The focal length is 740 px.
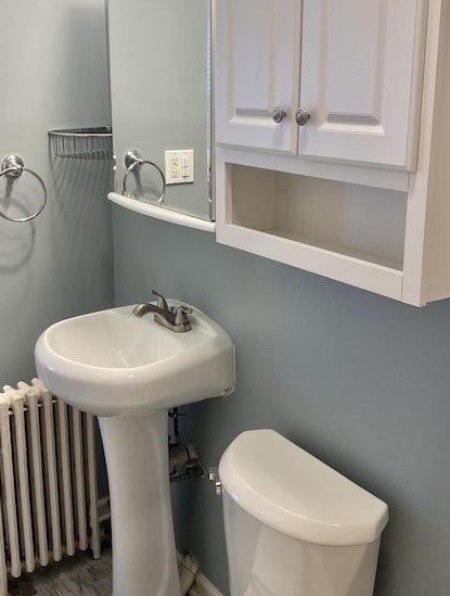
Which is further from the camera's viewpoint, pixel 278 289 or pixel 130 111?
pixel 130 111

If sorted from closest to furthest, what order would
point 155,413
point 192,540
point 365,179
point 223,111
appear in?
point 365,179
point 223,111
point 155,413
point 192,540

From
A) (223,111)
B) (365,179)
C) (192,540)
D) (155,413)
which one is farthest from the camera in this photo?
(192,540)

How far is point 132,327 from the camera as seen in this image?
2.01 meters

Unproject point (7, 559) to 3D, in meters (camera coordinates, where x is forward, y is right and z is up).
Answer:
(2.25, -0.67, -0.80)

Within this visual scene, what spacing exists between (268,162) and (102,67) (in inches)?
40.2

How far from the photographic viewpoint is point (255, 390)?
1.83 meters

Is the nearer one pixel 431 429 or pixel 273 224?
pixel 431 429

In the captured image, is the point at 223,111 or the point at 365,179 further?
the point at 223,111

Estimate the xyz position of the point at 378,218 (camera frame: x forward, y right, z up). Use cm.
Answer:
(141, 29, 15)

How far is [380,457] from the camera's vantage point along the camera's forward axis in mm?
1504

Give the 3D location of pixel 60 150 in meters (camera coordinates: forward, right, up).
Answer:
(2.18, -0.49, 0.43)

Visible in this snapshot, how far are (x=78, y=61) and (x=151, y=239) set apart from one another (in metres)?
0.56

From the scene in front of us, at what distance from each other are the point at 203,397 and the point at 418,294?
0.82 meters

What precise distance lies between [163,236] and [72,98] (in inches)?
19.8

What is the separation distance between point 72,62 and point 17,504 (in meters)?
1.32

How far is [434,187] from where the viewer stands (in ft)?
3.70

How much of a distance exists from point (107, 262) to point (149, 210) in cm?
49

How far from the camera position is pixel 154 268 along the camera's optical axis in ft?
7.13

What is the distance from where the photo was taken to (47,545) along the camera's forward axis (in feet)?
7.42

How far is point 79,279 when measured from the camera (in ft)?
7.68

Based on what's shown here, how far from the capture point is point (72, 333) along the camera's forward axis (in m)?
1.97

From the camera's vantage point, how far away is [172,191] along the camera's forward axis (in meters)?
1.91
